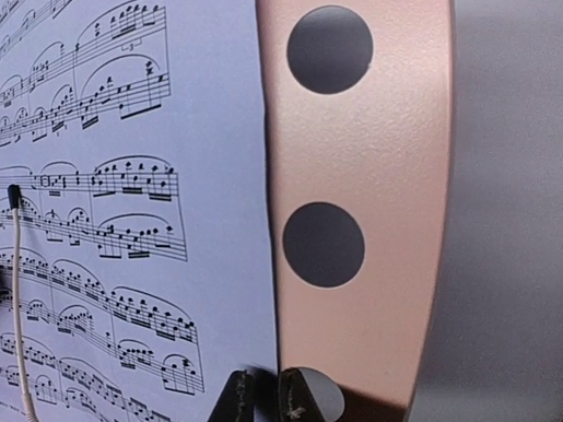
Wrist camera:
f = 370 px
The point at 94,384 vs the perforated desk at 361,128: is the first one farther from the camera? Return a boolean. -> true
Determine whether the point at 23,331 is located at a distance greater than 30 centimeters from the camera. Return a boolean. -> false
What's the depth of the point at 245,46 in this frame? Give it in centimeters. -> I'd estimate 8.1 centimeters.
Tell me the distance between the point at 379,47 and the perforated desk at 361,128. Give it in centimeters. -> 1.7 centimeters or so.
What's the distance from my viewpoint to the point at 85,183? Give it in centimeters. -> Roughly 11.8 centimeters.
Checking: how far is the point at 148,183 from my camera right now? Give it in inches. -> Roughly 4.0 inches from the viewpoint.
